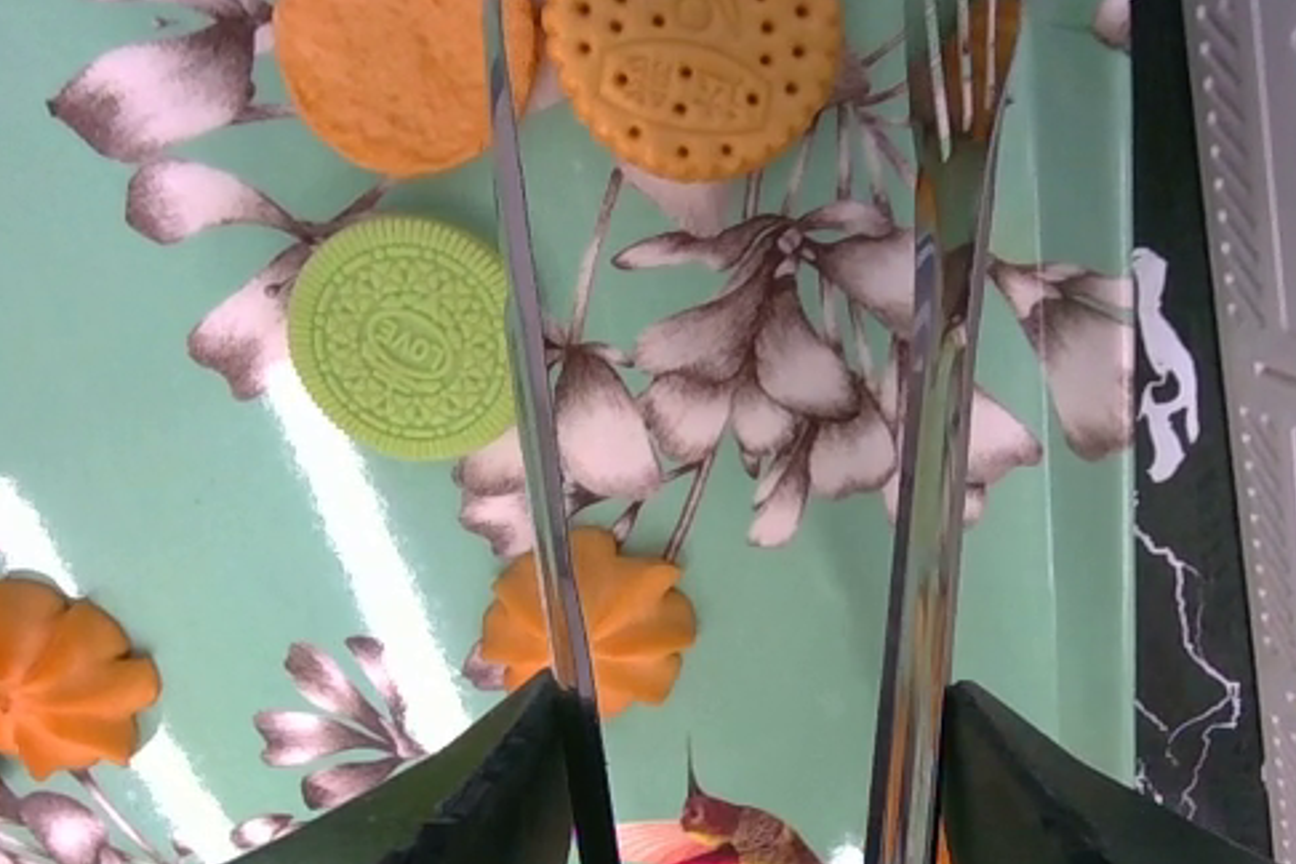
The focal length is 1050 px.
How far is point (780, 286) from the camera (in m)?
0.196
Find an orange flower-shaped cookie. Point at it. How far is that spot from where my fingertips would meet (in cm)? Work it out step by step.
Where the fingertips would meet: pixel (758, 699), depth ~ 14.9 cm
Orange flower-shaped cookie: pixel (46, 684), depth ~ 20.3 cm
Ahead = object depth - fingertip depth = 20.3 - 14.9 = 5.4 cm
Right of the fingertips ~ -14.1 cm
Down from the fingertips ~ 0.4 cm
Total distance = sqrt(ahead**2 + right**2 + down**2) = sqrt(5.4**2 + (-14.1)**2 + 0.4**2) = 15.1 cm
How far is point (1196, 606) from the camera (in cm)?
25.0
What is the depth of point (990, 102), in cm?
18.1
